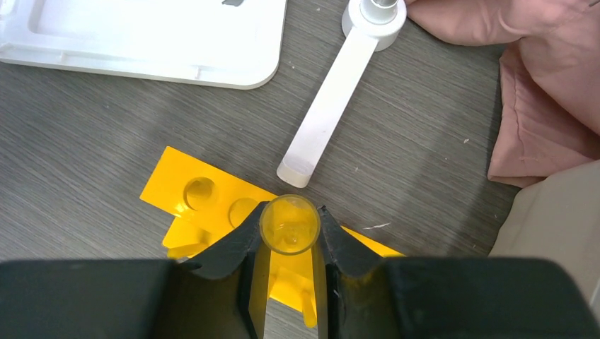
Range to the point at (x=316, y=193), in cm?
28.6

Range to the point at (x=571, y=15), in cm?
21.7

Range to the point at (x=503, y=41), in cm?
25.4

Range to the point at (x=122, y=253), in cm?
27.3

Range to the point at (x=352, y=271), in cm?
6.7

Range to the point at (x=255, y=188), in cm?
19.5

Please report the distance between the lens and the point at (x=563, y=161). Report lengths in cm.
26.1

